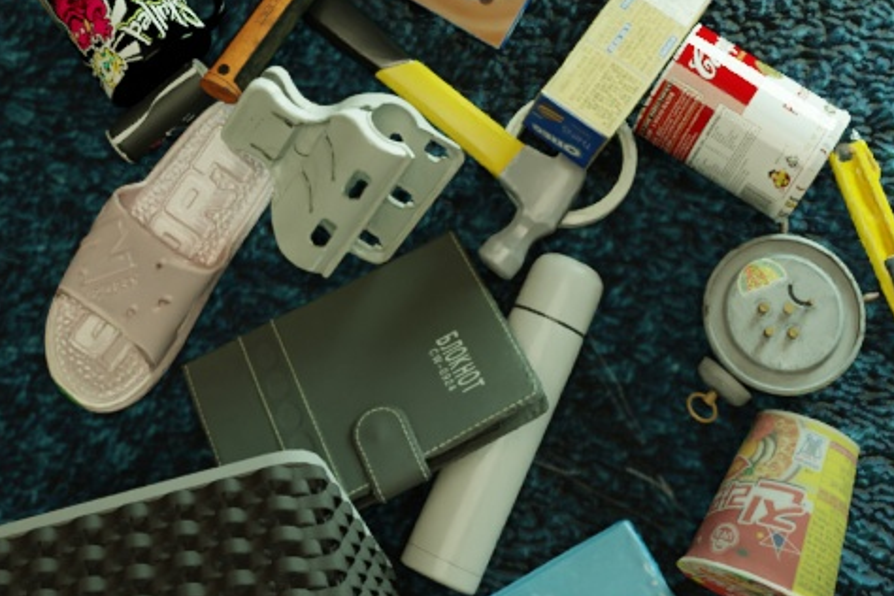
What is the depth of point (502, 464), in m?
1.107
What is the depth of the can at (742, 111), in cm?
115.6
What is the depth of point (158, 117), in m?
1.188
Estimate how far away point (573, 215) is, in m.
1.183
